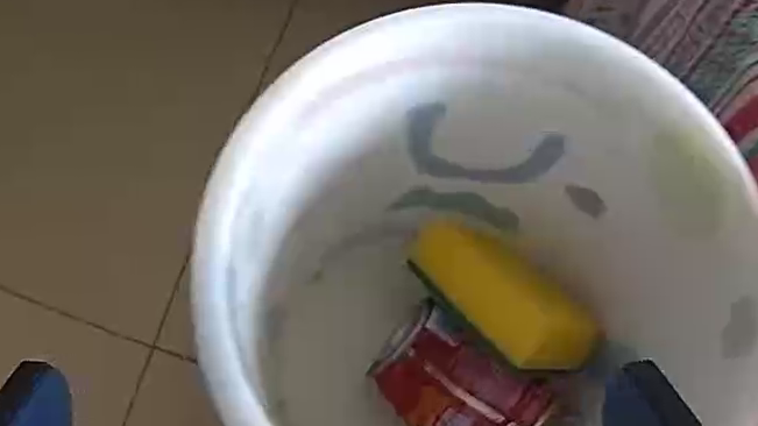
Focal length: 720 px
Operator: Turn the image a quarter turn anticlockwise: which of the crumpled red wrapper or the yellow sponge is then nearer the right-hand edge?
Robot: the crumpled red wrapper
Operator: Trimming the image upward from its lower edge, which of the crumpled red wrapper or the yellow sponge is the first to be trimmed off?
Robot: the crumpled red wrapper
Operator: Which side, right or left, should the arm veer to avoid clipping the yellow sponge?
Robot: left
